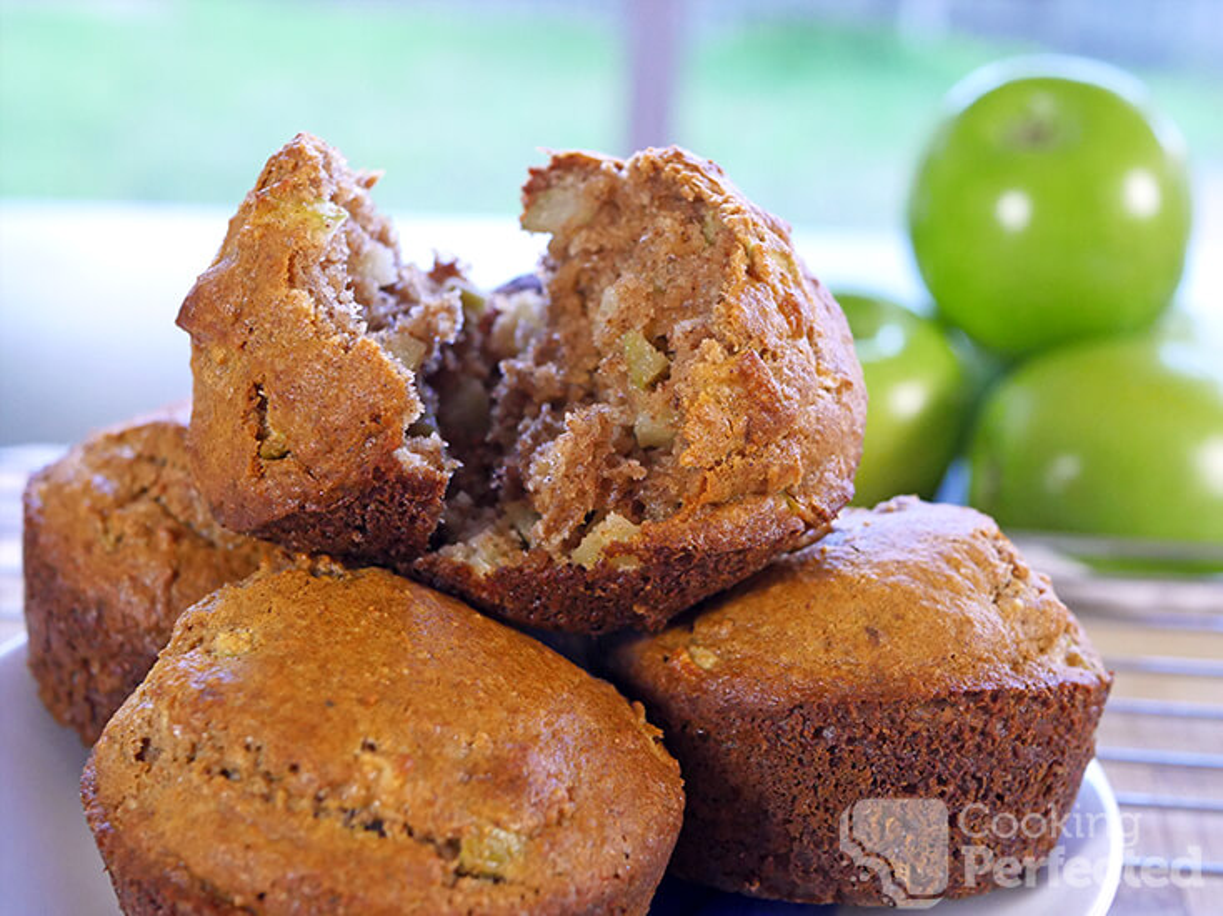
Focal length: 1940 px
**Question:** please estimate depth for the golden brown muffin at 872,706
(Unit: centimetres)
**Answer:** Around 27.1 cm.

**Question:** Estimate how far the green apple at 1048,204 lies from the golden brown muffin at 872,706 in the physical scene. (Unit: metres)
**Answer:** Close to 0.193 m.

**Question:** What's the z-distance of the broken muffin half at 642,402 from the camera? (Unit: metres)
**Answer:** Maybe 0.274 m.

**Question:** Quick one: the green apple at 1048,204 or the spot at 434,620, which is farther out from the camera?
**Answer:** The green apple at 1048,204 lies farther out.

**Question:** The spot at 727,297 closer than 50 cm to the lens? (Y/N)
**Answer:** Y

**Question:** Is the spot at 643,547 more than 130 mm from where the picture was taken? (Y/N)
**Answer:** Y

